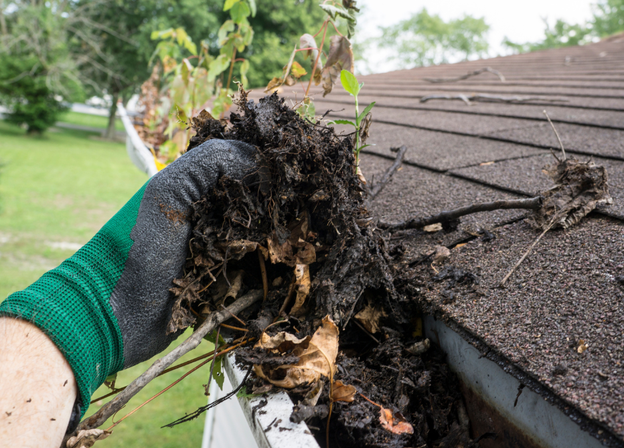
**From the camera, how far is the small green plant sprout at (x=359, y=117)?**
About 17.3 inches

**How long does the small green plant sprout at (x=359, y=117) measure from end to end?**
About 4.1 inches

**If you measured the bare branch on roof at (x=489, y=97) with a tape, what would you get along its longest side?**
About 13.2 inches

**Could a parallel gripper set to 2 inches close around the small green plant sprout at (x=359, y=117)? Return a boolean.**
True

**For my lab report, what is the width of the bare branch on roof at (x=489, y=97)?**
About 0.6 inches

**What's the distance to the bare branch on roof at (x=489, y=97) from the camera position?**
About 43.9 inches

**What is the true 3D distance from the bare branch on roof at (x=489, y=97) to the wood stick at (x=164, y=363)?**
About 39.0 inches

